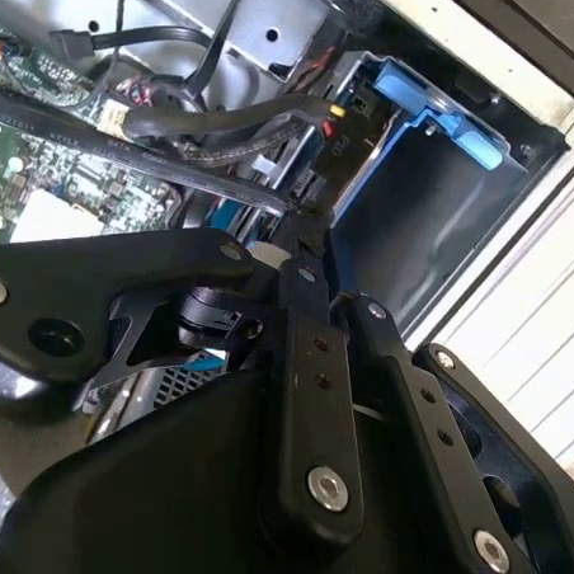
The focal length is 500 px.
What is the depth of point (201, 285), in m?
0.10
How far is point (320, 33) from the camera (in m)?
0.20
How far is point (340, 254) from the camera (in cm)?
14.5
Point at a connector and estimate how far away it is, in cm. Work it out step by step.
Location: (71, 46)
Opposite edges: (53, 48), (92, 40)
Apparent size = sqrt((92 - 53)^2 + (48 - 40)^2) = 40 px
Real size ≈ 1.9 cm
Depth = focal length * real size / apparent size = 500 * 1.9 / 40 = 23.8 cm
